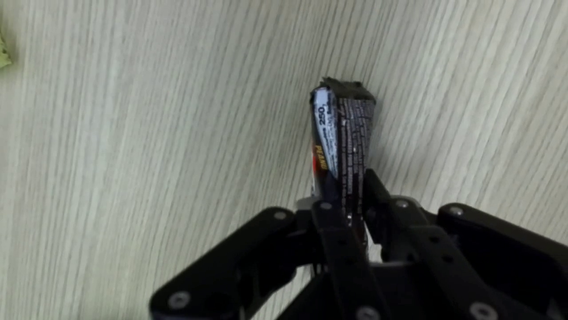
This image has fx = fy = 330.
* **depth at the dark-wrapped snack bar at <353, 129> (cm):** 14.6
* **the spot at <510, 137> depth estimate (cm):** 17.6
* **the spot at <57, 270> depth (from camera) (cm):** 21.7
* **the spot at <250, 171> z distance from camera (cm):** 19.4
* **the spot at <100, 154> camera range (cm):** 20.0
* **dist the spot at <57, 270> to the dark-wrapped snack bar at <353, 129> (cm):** 21.4
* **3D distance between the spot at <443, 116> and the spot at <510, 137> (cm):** 3.8
